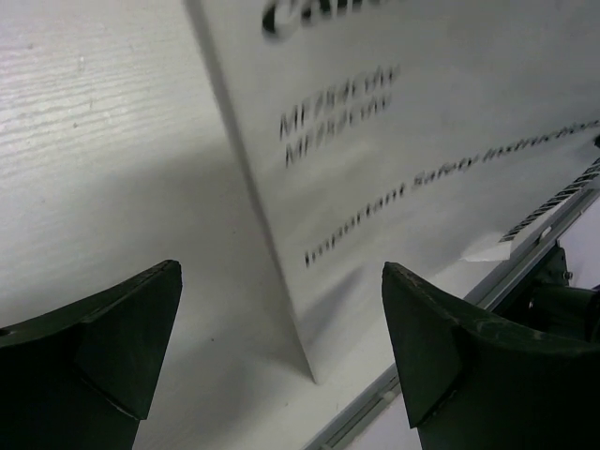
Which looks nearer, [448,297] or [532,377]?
[532,377]

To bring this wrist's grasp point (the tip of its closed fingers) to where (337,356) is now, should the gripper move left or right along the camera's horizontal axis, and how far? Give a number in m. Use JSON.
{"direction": "right", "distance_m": 0.036}

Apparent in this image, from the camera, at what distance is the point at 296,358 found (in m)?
0.241

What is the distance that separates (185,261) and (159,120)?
2.90 inches

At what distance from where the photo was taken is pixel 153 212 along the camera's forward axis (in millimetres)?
186

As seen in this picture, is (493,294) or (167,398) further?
(493,294)

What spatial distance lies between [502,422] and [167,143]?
0.178 meters

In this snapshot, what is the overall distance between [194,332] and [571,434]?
0.581 feet

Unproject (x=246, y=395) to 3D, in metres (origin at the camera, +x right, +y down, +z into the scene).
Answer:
(-0.028, 0.100, 0.220)

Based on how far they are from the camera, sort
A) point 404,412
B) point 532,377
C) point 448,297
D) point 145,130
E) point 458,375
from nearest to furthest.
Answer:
point 532,377, point 458,375, point 448,297, point 145,130, point 404,412

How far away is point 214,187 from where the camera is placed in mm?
203

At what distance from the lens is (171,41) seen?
7.28 inches

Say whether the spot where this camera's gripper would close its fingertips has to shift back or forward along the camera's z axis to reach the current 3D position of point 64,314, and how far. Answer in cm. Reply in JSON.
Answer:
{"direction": "back", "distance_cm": 5.9}

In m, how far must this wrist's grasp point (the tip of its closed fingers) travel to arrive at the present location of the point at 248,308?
0.079

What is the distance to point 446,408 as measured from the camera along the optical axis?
86 millimetres

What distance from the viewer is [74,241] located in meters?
0.166

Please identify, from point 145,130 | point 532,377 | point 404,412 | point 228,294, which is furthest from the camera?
point 404,412

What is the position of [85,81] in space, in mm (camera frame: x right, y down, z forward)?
(-95, -68, 167)

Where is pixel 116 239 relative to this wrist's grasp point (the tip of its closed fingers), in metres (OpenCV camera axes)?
(-0.080, -0.011, 0.027)

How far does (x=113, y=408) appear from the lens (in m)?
0.096

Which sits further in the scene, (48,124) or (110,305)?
(48,124)

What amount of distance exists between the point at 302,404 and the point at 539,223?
0.377 m

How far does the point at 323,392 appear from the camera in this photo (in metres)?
0.256

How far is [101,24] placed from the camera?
0.170 metres

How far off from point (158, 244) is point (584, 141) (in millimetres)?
215

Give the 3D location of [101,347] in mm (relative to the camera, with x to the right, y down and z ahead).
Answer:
(-47, 29, 90)

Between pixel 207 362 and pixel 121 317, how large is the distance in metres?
0.117
